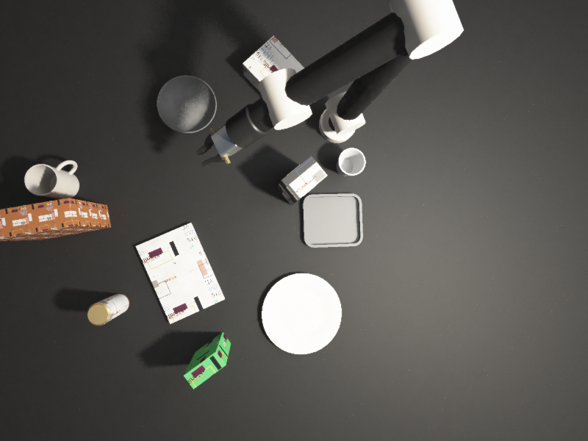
From the viewpoint of this photo, the book at (180,273) is 38.5 in away.
In this image, the depth of the box at (52,220) is roughly 30.4 in.
The camera's distance to the bowl at (187,104) comes out to 39.6 in.
Going straight from the book at (180,273) to the plate at (301,313) covers 13.8 in.
The actual distance between the bowl at (187,104) and the box at (52,220) is close to 17.8 in.
The camera sees the point at (495,224) at a depth of 43.0 in.
